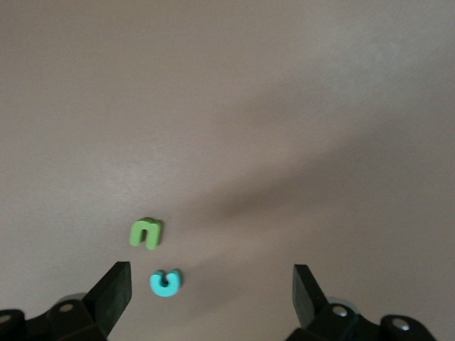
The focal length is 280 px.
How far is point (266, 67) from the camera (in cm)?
22.7
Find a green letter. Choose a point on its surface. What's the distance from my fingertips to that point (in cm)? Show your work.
Where the fingertips would meet: at (212, 277), depth ~ 16.4 cm
Green letter: at (146, 233), depth ~ 24.4 cm
Ahead = object depth - fingertip depth = 24.4 - 16.4 = 8.0 cm
Right of the fingertips ~ -6.4 cm
Down from the fingertips ~ -0.9 cm
Total distance = sqrt(ahead**2 + right**2 + down**2) = sqrt(8.0**2 + (-6.4)**2 + (-0.9)**2) = 10.3 cm
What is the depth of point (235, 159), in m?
0.235
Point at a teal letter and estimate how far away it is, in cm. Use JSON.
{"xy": [164, 284], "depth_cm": 24.5}
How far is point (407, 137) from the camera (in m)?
0.230
